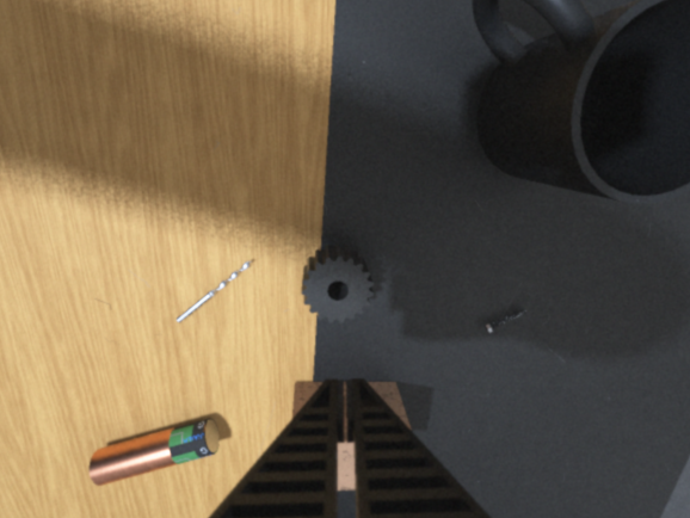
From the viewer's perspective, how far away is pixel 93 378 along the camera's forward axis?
0.738 ft

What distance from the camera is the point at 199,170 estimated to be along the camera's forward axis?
193mm

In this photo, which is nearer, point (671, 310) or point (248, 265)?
point (248, 265)

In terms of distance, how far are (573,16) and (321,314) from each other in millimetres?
156

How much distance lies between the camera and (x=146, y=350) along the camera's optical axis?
8.73 inches

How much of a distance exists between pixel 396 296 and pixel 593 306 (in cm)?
12.6

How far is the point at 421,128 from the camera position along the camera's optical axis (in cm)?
19.4

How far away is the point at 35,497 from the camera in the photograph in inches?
9.77

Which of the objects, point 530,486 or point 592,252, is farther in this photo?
point 530,486

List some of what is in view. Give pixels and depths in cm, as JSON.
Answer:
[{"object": "bolt", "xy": [504, 320], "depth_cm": 23.0}, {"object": "battery", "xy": [154, 451], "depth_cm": 22.2}, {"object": "gear", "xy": [337, 294], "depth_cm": 20.4}]

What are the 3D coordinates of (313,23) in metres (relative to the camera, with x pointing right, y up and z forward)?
(-0.015, 0.108, 0.177)

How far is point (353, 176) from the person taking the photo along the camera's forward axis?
19.9 centimetres

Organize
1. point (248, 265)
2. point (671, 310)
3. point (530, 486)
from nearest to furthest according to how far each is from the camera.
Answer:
1. point (248, 265)
2. point (671, 310)
3. point (530, 486)

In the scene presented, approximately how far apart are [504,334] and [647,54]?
157 millimetres

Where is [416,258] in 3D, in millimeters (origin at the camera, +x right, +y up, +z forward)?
(40, 0, 216)

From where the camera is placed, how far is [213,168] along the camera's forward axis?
0.193 meters

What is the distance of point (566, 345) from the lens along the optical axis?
0.244m

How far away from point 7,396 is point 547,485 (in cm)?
36.5
